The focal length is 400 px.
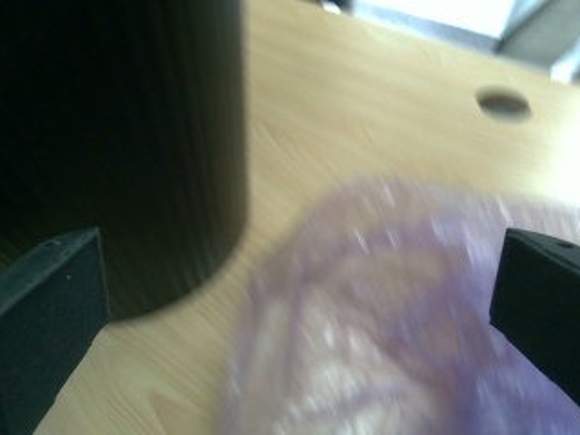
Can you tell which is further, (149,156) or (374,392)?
(374,392)

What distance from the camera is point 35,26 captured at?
0.109 m

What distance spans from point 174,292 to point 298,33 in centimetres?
40.7

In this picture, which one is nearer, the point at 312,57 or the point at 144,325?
the point at 144,325

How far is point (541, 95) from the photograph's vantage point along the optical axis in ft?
1.392

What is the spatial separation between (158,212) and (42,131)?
71 millimetres

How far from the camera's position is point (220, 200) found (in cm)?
23.3

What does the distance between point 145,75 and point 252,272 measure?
175mm

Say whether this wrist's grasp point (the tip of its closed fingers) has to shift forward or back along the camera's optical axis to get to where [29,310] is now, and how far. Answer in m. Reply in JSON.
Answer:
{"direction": "back", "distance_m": 0.054}

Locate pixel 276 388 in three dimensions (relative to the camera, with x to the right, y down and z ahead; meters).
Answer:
(-0.008, 0.103, 0.237)

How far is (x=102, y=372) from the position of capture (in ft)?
0.790

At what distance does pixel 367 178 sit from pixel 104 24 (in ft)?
0.855

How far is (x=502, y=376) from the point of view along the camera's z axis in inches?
9.53

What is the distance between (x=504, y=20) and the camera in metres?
1.621

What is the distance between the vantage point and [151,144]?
0.163 m

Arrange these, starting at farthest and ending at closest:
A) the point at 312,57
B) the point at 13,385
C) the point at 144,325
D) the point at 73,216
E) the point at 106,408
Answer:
the point at 312,57
the point at 144,325
the point at 106,408
the point at 73,216
the point at 13,385

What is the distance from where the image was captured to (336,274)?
287mm

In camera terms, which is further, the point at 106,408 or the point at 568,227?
the point at 568,227

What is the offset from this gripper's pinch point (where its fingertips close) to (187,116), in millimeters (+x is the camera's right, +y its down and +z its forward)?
(-46, -51, 57)

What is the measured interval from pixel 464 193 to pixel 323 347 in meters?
0.180

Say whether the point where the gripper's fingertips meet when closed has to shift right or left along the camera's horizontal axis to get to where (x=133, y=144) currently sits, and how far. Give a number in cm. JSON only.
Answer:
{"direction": "left", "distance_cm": 6.5}

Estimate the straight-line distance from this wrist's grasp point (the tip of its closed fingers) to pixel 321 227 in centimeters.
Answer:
20.2

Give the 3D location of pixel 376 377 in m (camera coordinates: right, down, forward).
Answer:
(0.051, 0.097, 0.241)

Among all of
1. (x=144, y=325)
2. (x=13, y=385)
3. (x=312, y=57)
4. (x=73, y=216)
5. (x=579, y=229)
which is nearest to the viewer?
(x=13, y=385)

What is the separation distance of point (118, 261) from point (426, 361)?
19.2 cm

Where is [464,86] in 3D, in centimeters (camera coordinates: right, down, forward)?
(18.8, -14.2, 43.7)

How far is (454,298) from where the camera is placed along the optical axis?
0.899 ft
